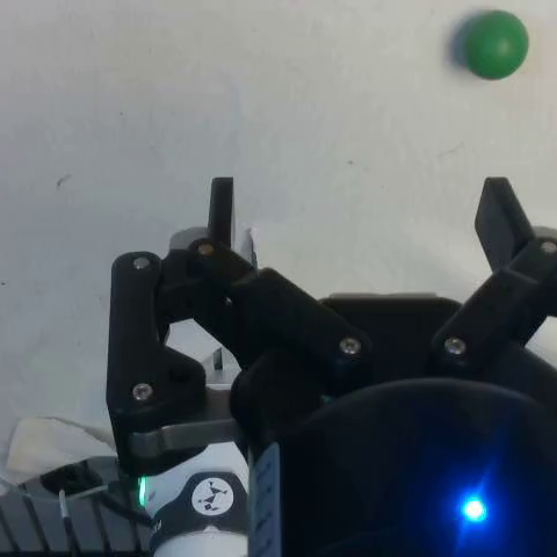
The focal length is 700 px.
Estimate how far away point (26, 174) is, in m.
0.56
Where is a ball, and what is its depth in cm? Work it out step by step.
Pixel: (497, 44)
Endpoints: (464, 45), (528, 45)
Span in pixels = 528 - 464 = 64 px
True span: about 4.0 cm
Depth = focal length * true span / span in pixels = 700 * 4.0 / 64 = 43.8 cm
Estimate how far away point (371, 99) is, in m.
0.52
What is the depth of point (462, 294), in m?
0.64
